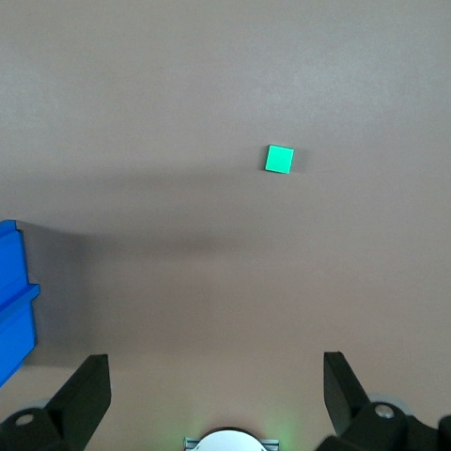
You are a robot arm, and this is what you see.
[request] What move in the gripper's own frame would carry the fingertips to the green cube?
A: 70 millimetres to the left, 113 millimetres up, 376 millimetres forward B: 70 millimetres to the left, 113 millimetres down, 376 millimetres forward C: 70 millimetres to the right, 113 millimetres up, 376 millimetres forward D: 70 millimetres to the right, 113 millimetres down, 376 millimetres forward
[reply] C
